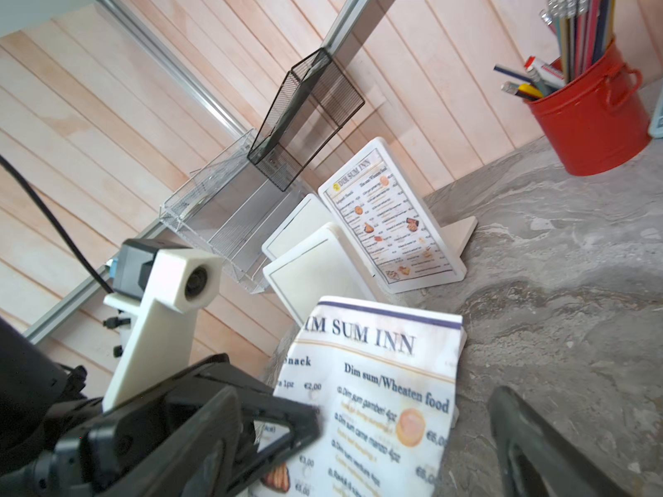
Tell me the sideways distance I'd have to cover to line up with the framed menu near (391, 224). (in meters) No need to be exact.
0.03 meters right
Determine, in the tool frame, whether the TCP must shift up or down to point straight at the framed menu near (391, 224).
down
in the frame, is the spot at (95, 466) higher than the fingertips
no
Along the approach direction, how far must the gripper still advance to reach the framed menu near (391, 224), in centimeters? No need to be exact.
32 centimeters
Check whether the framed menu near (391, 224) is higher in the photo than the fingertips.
yes
